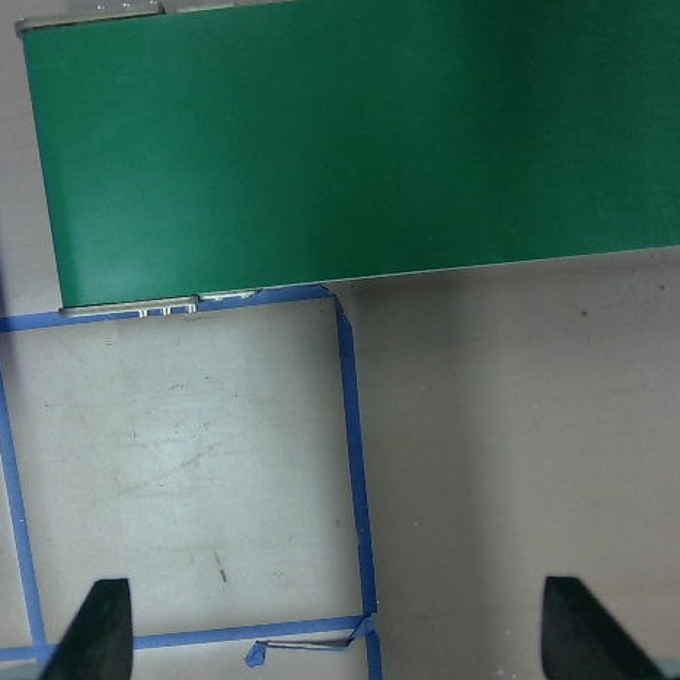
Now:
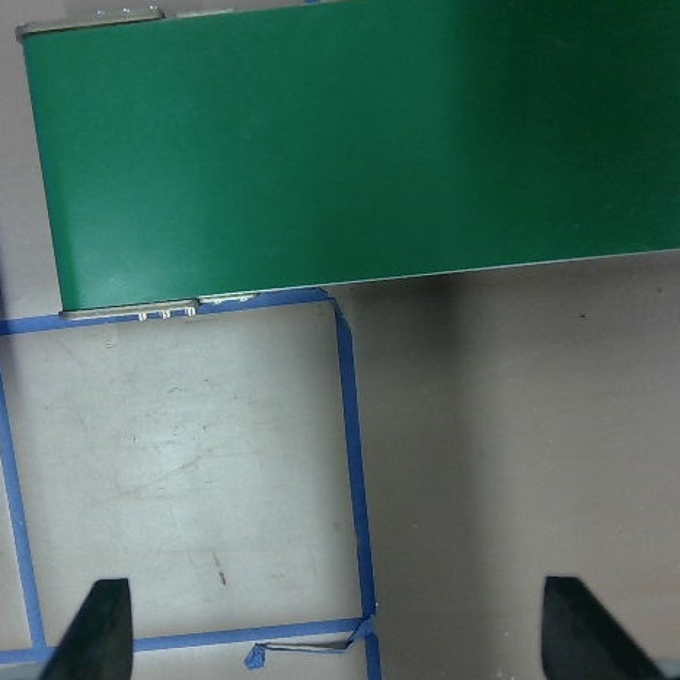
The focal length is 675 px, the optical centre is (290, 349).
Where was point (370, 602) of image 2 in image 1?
[371, 600]
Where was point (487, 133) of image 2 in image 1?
[488, 129]
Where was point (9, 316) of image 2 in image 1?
[9, 313]
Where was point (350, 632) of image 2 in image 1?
[351, 630]
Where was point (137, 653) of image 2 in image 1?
[138, 651]
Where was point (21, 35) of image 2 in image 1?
[20, 31]
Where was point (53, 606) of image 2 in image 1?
[53, 604]
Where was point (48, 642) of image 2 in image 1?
[49, 640]
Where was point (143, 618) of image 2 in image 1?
[143, 616]
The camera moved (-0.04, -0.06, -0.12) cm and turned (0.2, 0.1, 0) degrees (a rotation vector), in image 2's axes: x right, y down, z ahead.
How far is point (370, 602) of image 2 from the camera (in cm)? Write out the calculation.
Match in image 1: (371, 600)
Lens distortion: small
Without the rotation = (371, 600) rotated by (-0.2, -0.1, 0) degrees = (370, 603)
Disparity in y = 603 - 602 = 1 px, too small to triangulate
Estimated depth: about 48.3 cm
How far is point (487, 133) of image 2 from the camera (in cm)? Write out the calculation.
Match in image 1: (488, 129)
Lens distortion: small
Without the rotation = (488, 129) rotated by (-0.2, -0.1, 0) degrees = (486, 132)
Disparity in x = 486 - 487 = -1 px, too small to triangulate
Estimated depth: about 37.0 cm
